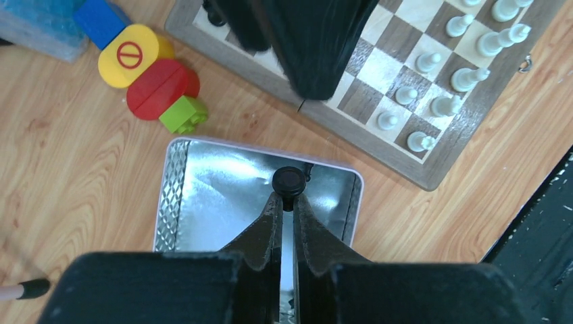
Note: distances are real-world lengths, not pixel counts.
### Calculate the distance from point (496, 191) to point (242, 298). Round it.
33 centimetres

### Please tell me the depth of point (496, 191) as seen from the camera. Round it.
29 centimetres

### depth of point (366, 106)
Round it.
26 centimetres

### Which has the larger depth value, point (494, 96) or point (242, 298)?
Point (494, 96)

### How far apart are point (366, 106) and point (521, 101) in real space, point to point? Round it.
15 centimetres

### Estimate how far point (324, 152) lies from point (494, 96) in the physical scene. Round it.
16 centimetres

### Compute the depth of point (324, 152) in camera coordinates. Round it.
29 centimetres

